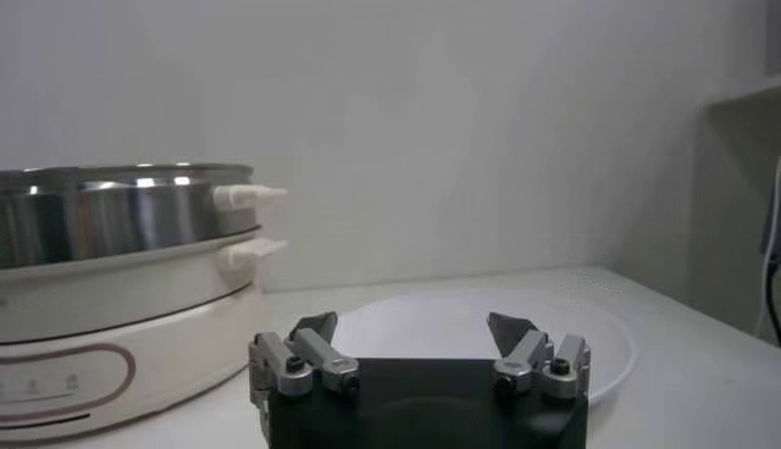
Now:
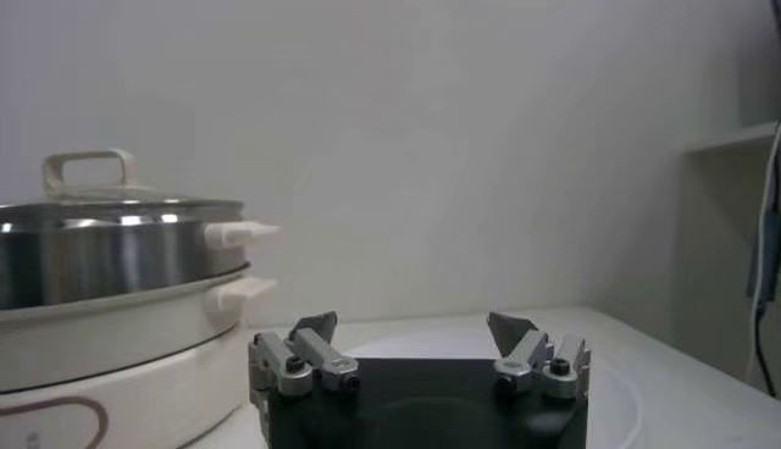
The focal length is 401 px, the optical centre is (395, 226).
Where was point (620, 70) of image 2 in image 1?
[634, 21]
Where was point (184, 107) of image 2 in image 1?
[194, 79]
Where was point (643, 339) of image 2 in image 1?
[650, 295]
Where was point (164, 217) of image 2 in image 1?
[176, 180]
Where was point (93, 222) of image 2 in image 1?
[111, 185]
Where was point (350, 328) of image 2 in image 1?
[358, 291]
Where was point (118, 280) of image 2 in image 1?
[137, 238]
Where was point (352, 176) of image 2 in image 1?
[359, 142]
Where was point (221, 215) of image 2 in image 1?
[230, 178]
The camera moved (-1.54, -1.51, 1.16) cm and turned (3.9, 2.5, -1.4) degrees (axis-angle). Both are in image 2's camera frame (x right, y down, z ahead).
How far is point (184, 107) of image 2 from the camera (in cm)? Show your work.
Same point in image 1: (194, 79)
Lens distortion: small
Without the rotation = (194, 79) rotated by (-3.9, -2.5, 1.4) degrees = (180, 101)
Parallax in y = 101 − 107 = -6 px, too small to triangulate
Estimated depth ≈ 71.4 cm
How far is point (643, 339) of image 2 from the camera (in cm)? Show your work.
Same point in image 1: (650, 295)
Lens distortion: small
Without the rotation = (650, 295) rotated by (-3.9, -2.5, 1.4) degrees = (627, 327)
Parallax in x = 627 − 643 = -16 px
Pixels from centre = 627 − 395 = 232 px
Depth = (focal length × move right − pixels from centre × move ahead) / parallax = (401 × (-1.54) − 232 × 1.16) / (-16) = (-617.54 − 269.12) / (-16) = -886.66 / (-16) = 55.4 cm
